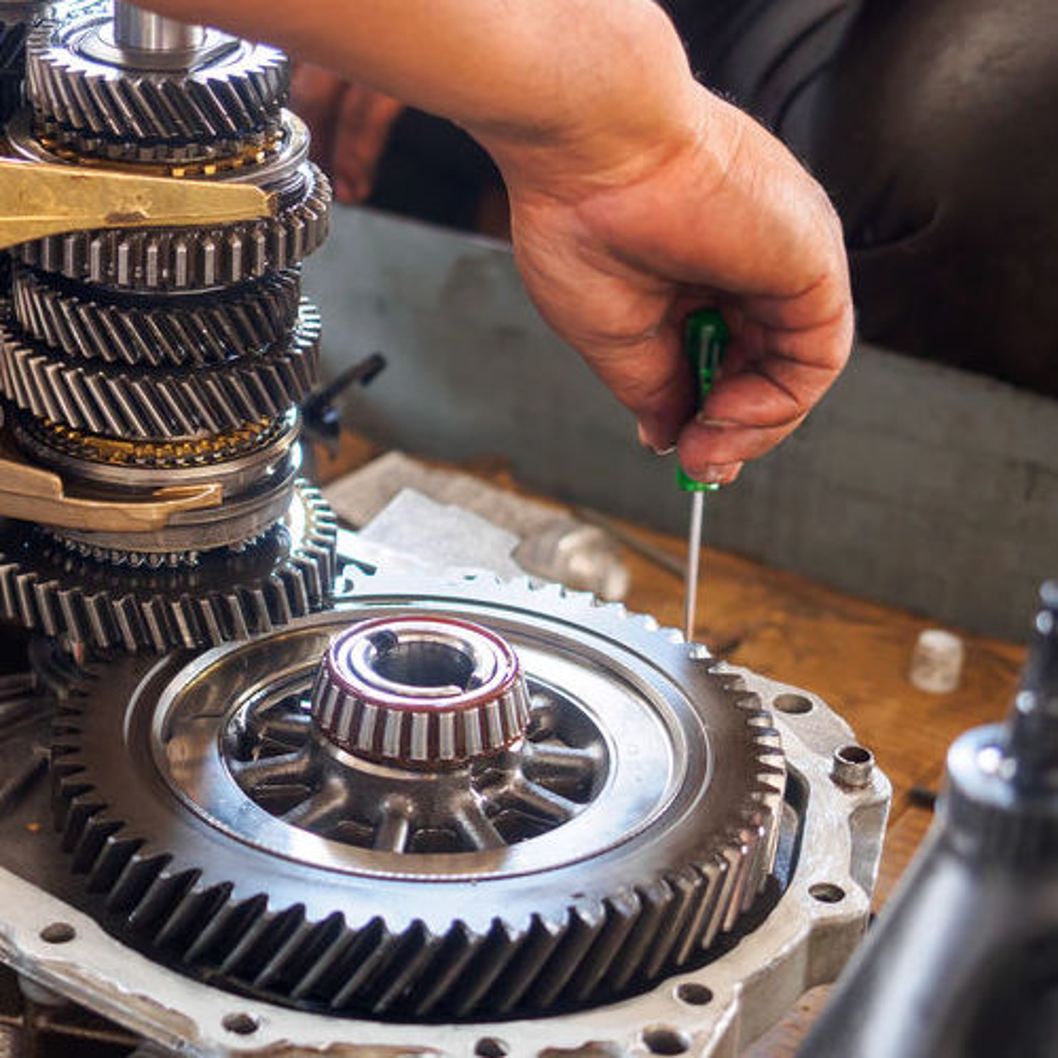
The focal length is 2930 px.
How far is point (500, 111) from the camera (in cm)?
78.8
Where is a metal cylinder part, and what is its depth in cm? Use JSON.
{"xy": [420, 692], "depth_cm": 84.6}
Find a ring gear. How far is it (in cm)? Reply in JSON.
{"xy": [390, 894], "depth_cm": 79.6}
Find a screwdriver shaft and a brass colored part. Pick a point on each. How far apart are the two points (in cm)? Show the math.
Screwdriver shaft: pixel (692, 563), depth ~ 98.1 cm
Brass colored part: pixel (168, 168), depth ~ 83.6 cm
Offset in the image plane ~ 19.5 cm
Depth offset = 98.1 - 83.6 = 14.5 cm
Straight-line distance = sqrt(offset in the image plane**2 + depth offset**2) = sqrt(19.5**2 + 14.5**2) = 24.3 cm
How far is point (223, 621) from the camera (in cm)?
88.5
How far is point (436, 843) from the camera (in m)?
0.849
